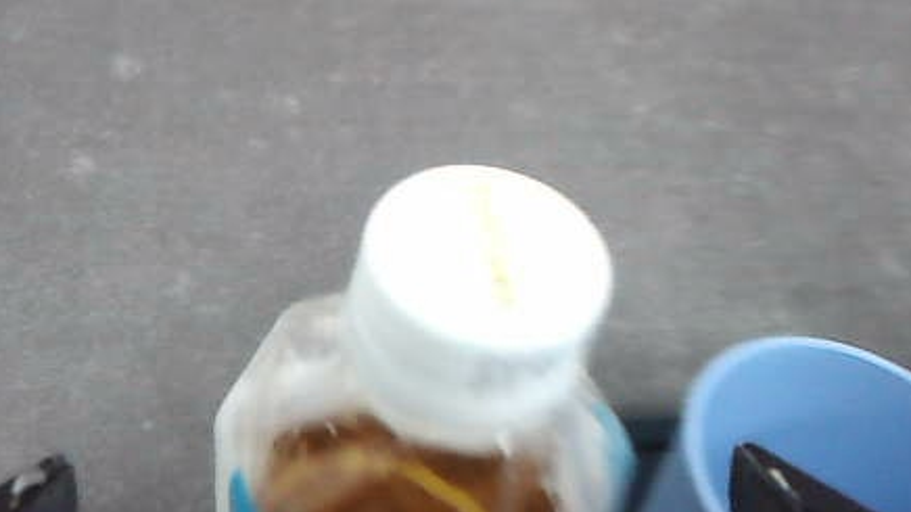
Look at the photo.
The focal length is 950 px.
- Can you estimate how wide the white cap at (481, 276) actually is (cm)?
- Around 3.2 centimeters across.
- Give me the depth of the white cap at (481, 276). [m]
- It's 0.113 meters away.
